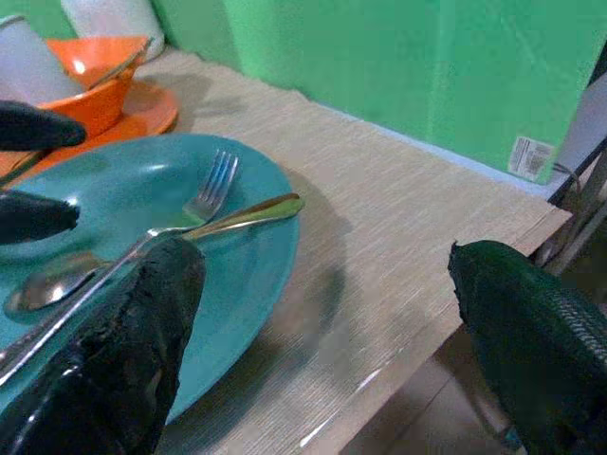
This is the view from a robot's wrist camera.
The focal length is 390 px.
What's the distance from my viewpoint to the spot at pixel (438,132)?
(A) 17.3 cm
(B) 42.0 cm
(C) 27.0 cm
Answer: (C) 27.0 cm
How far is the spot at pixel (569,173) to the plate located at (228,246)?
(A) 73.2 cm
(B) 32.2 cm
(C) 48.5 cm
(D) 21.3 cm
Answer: (D) 21.3 cm
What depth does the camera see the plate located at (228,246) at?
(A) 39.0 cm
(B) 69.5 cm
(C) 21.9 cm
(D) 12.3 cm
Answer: (C) 21.9 cm
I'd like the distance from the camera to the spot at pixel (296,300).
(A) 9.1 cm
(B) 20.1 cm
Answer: (B) 20.1 cm
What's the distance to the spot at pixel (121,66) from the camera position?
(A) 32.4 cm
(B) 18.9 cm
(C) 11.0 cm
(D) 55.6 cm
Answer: (A) 32.4 cm
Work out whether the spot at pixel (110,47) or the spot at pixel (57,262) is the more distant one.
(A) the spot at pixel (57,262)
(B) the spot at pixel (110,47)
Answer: (B) the spot at pixel (110,47)
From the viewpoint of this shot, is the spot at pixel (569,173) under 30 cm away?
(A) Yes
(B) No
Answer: (A) Yes
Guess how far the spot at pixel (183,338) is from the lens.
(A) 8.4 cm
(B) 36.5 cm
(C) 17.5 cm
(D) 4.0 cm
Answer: (A) 8.4 cm
